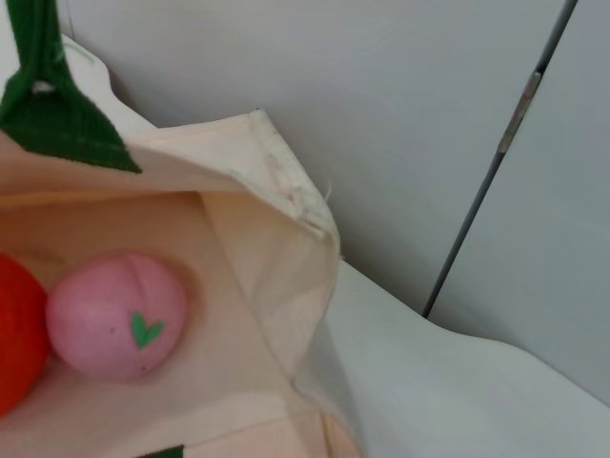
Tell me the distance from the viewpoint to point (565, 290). 0.305 metres.
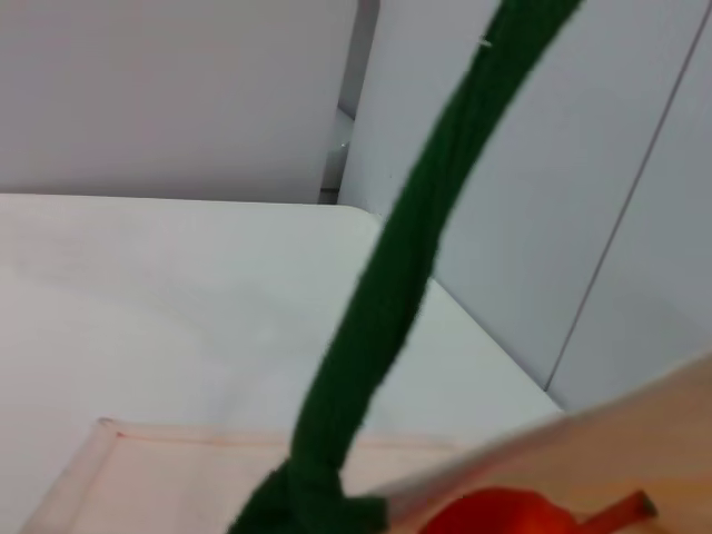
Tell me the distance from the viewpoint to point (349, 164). 0.777 metres.
